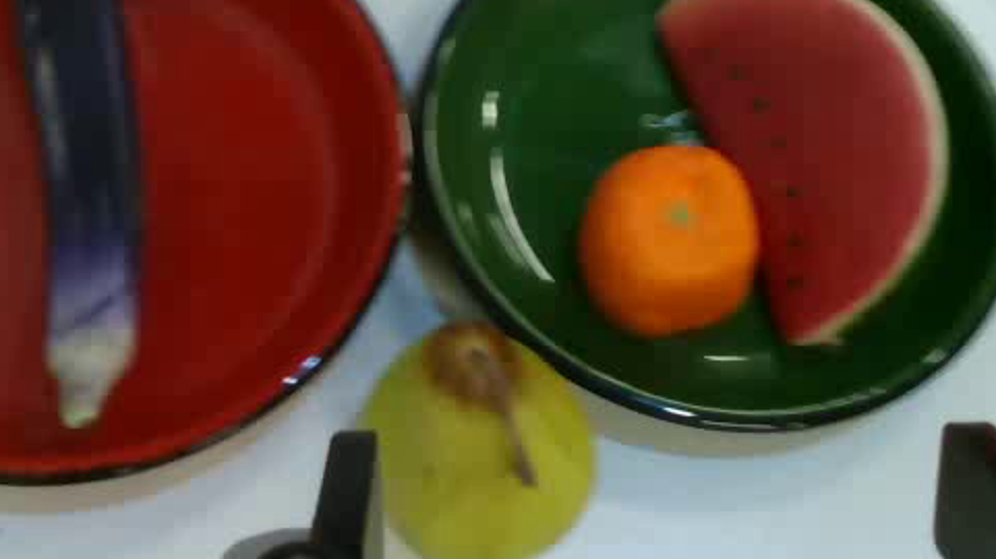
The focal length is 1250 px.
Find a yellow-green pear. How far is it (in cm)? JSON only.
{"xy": [479, 454], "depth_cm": 36.7}
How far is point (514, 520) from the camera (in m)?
0.378
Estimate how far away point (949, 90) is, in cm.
48.3
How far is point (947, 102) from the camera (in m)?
0.483
